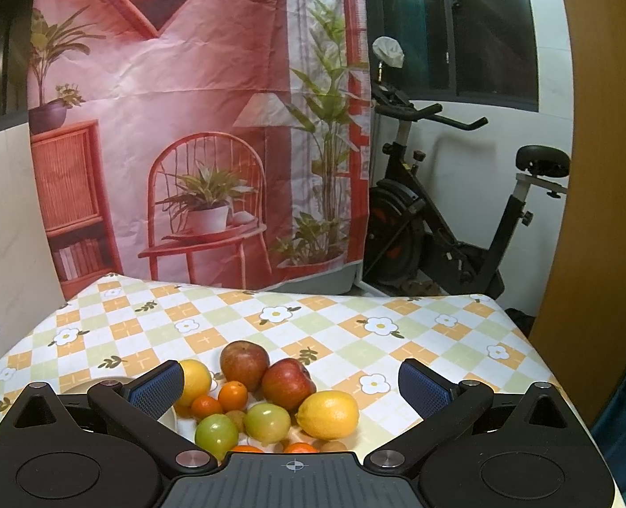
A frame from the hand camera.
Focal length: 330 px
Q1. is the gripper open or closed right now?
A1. Open, jaws wide apart

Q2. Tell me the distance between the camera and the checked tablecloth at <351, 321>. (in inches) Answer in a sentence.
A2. The checked tablecloth at <351, 321> has a depth from the camera of 21.6 inches.

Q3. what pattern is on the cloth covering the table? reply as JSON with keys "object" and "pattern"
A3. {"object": "tablecloth", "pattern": "checked with flowers"}

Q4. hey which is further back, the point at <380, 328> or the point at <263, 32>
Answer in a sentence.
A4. In terms of distance to the camera, between the point at <380, 328> and the point at <263, 32> the larger belongs to the point at <263, 32>.

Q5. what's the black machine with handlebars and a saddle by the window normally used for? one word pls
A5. Exercise

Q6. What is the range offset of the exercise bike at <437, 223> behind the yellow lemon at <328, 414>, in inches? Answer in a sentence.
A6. The front-to-back separation from the yellow lemon at <328, 414> back to the exercise bike at <437, 223> is 38.6 inches.

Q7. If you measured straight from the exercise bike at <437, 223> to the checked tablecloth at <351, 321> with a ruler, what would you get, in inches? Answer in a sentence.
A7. The distance of the exercise bike at <437, 223> from the checked tablecloth at <351, 321> is about 35.1 inches.

